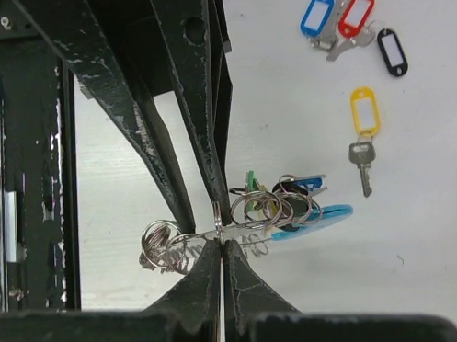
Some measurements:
If you push the yellow-tagged key @ <363, 113> sideways from its left side, as seen from the camera, does it move toward the gripper or away from the gripper? away from the gripper
Suppose the lens faces north horizontally: is the yellow-tagged key @ <363, 113> more to the east or west of the image centre? east
Which direction, left or right from the camera's perspective, does the black tag @ <393, 51> travel if someone pushes it directly toward the blue tag @ <315, 15>? left
Were this image turned on its side counterclockwise, would the blue tag @ <315, 15> be shown above or below the black tag @ <393, 51>? below
